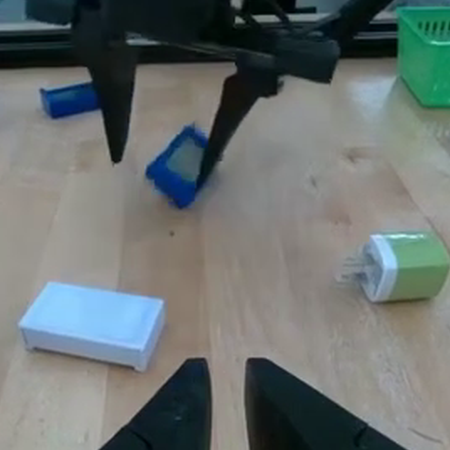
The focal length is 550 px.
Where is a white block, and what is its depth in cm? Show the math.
Pixel: (88, 323)
Edge pixels: (26, 310), (158, 336)
Size in pixels = sqrt((158 - 26)^2 + (336 - 310)^2) = 135 px
True size: about 6.4 cm
Distance from the camera = focal length * true size / size in pixels = 550 * 6.4 / 135 = 26.1 cm
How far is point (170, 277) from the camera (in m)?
0.297
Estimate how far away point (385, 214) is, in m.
0.339
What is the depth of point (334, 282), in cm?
29.1
